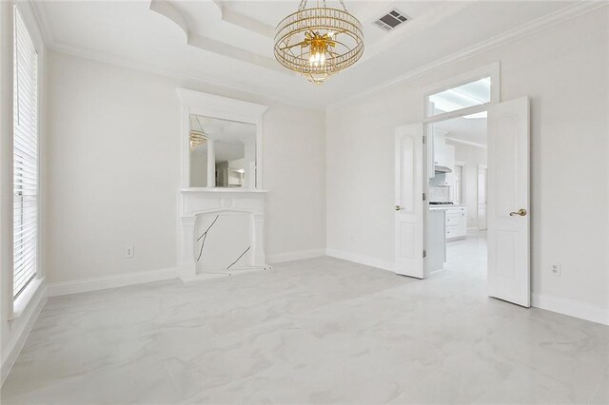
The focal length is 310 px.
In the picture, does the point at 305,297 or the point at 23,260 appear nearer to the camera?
the point at 23,260

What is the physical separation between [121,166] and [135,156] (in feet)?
0.68

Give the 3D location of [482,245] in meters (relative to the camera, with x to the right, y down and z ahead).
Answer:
(3.96, 0.96, 6.79)

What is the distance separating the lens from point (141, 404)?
1574mm

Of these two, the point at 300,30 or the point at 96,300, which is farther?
the point at 96,300

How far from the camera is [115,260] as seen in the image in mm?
3668

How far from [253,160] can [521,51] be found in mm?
3569

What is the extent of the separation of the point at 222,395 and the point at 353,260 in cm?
371

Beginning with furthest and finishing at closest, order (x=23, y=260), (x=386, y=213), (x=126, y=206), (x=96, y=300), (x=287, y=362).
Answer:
(x=386, y=213)
(x=126, y=206)
(x=96, y=300)
(x=23, y=260)
(x=287, y=362)

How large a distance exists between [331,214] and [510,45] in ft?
11.4

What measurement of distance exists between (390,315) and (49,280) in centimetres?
357

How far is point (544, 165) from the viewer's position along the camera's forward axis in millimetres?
2939

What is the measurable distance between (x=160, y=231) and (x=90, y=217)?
77 centimetres

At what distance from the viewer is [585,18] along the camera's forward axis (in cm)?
270

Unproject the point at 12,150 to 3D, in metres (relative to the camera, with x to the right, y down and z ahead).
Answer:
(-1.94, -0.35, 2.04)

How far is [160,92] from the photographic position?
399cm

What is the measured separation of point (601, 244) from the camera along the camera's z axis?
2615 mm

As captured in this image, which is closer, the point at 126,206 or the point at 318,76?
the point at 318,76

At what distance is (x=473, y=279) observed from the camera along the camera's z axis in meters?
4.00

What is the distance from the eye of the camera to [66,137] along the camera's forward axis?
11.1 ft

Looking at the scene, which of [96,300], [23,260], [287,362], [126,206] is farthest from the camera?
[126,206]

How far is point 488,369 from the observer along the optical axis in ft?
6.21

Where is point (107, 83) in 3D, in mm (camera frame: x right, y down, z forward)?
(-2339, -1415, 3625)
